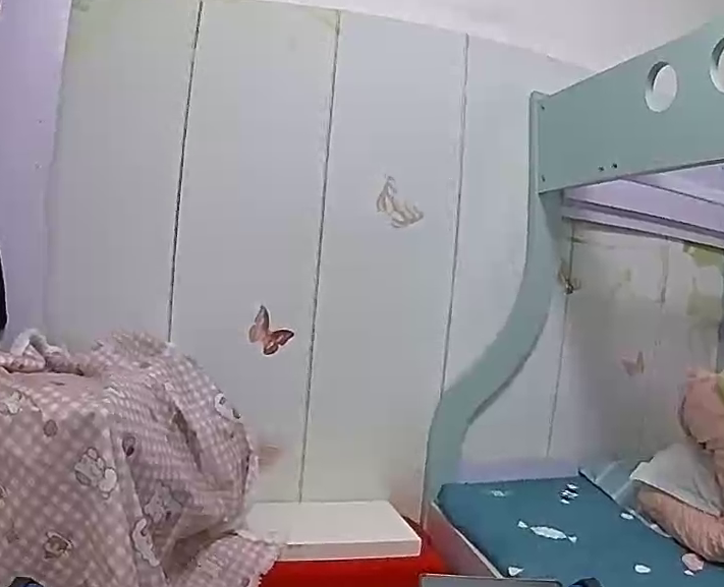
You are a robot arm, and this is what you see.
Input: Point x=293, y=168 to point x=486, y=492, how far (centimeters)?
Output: 109.2 cm
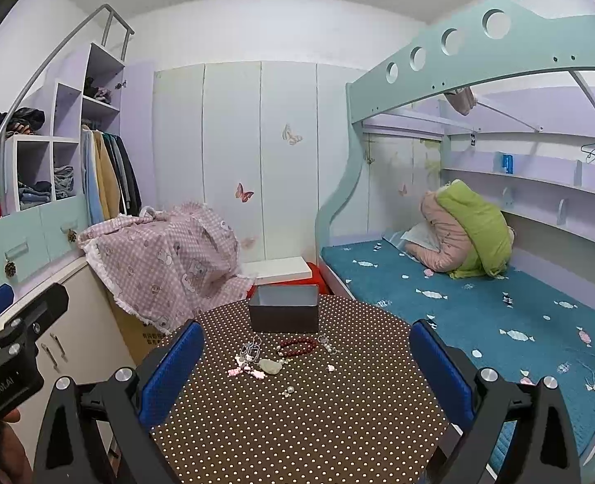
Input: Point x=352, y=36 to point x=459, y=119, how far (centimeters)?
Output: 109.3 cm
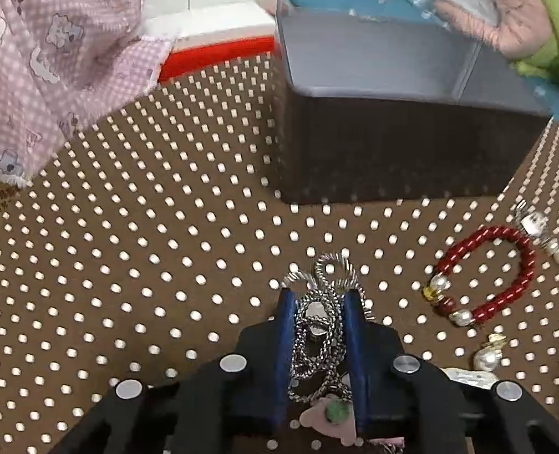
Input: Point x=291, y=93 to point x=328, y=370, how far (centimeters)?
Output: 10.5 cm
